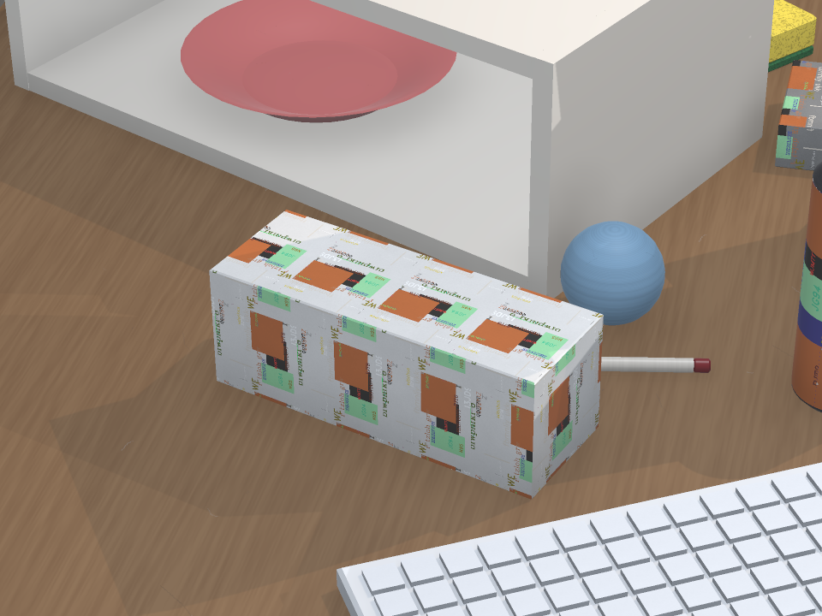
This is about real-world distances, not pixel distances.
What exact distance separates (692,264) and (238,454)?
30.2cm

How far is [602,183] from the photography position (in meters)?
1.291

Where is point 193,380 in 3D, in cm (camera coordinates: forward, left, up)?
(123.0, 11.5, -3.8)

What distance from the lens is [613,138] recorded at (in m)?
1.283

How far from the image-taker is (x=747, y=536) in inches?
43.09

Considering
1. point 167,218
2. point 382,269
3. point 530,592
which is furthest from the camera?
point 167,218

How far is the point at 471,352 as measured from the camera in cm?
112.5

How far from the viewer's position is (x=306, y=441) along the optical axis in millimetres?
1185

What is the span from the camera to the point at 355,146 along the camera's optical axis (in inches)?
55.39

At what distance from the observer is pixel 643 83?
1.289 m

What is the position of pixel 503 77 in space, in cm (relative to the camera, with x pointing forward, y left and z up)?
(147.8, -5.9, 14.7)

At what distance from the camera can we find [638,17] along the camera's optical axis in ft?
4.128

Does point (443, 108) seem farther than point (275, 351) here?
Yes

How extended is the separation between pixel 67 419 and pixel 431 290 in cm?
20.2

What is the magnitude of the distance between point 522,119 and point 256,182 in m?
0.171

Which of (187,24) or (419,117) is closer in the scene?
(419,117)

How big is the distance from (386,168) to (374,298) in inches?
9.21
